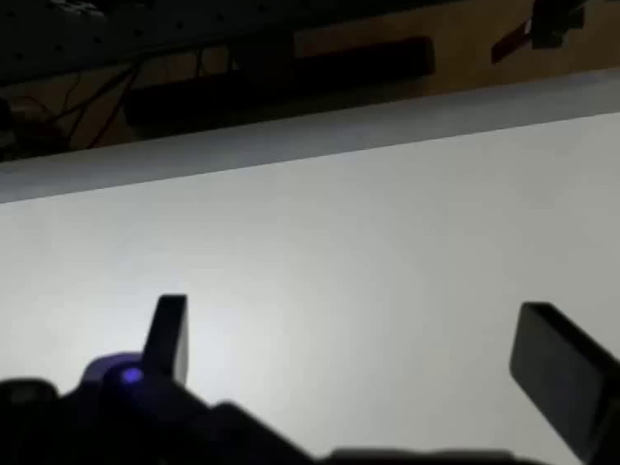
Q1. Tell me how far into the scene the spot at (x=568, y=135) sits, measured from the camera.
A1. 20.0 in

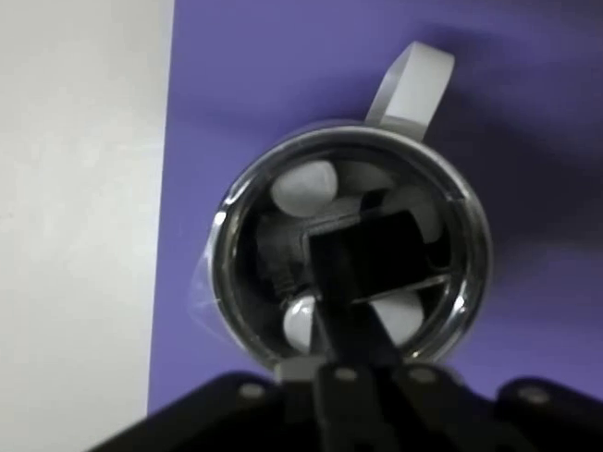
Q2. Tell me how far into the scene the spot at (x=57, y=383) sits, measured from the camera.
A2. 12.9 in

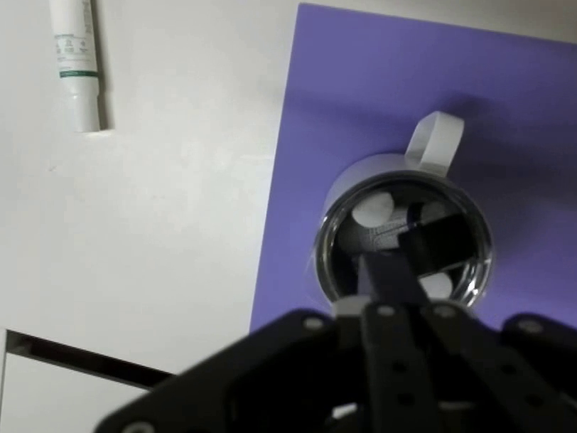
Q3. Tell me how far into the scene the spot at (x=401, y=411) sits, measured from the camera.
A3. 3.3 in

